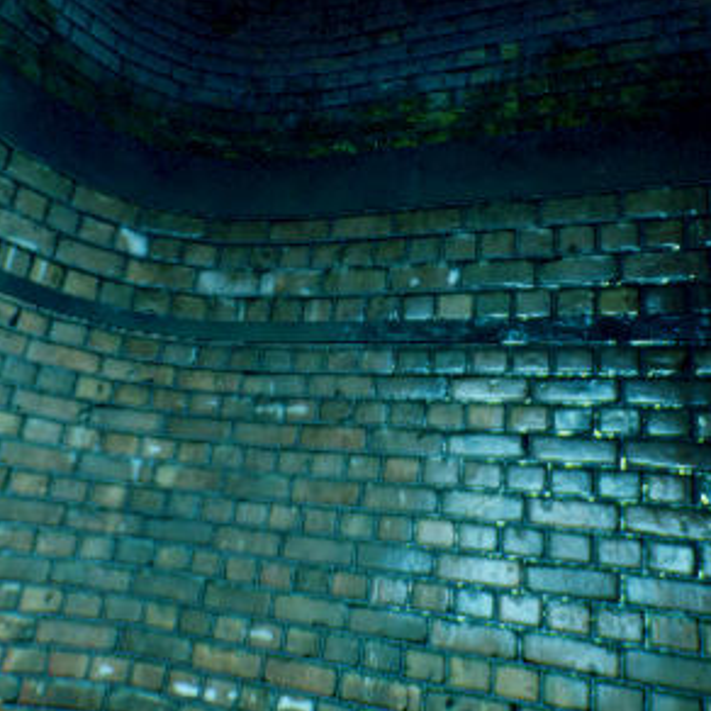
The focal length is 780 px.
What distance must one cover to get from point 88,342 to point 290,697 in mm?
1465

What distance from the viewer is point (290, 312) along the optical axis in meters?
3.10

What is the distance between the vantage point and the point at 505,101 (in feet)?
9.54

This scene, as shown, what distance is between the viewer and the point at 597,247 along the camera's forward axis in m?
2.59

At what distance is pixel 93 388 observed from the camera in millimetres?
3105

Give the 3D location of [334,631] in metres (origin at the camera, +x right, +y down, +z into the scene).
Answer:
(-0.06, 0.86, 2.68)

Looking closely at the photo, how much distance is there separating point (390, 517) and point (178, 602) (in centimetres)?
84

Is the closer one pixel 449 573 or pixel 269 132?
pixel 449 573

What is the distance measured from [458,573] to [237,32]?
2.56 meters

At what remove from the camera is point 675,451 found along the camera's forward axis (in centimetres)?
233

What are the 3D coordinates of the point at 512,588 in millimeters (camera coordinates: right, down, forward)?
(474, 671, 2453)

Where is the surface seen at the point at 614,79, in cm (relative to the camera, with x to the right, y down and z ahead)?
(96, -103, 272)

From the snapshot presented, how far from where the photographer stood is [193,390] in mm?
3153

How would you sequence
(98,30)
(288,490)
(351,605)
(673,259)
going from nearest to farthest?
(673,259)
(351,605)
(288,490)
(98,30)

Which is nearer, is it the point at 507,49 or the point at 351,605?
the point at 351,605

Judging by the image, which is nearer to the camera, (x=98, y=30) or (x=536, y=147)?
(x=536, y=147)

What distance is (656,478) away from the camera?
2.34 meters

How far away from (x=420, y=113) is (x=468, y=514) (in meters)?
1.58

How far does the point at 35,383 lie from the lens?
9.83 ft

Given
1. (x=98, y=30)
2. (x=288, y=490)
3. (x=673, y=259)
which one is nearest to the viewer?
(x=673, y=259)

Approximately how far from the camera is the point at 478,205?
2.84 m

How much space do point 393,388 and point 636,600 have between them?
1.01 metres

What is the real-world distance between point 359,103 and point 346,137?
0.17 metres
